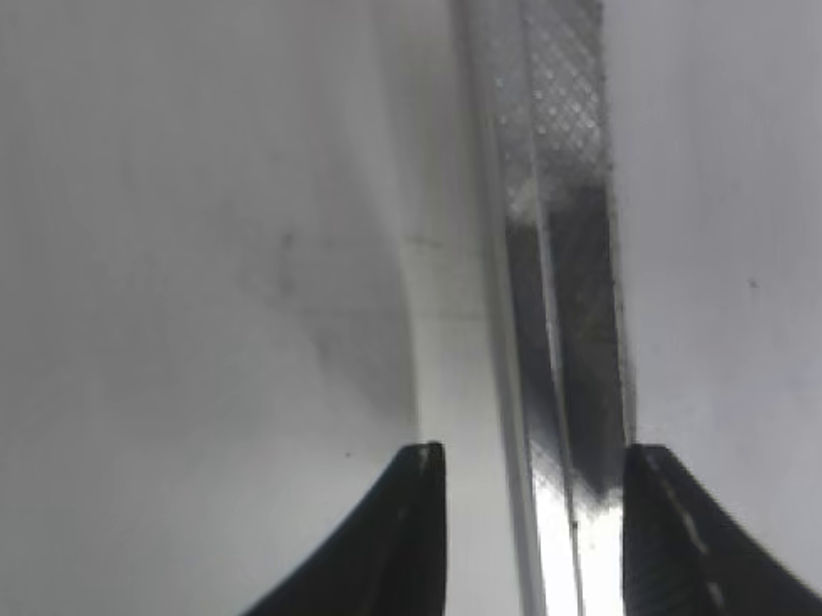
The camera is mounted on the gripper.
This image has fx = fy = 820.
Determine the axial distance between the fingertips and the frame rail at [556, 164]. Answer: About 0.018 m
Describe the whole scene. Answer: A long, shiny metallic strip with a raised line along it runs from the top of the view to the bottom, between pale grey surfaces with a few dark specks. Part of the strip looks dark, while its lower end is bright. Two dark gripper fingers reach in from the bottom, and the image is rather blurry.
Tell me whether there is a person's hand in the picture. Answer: No, there is no hand in view.
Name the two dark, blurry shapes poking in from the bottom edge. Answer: The gripper's fingers
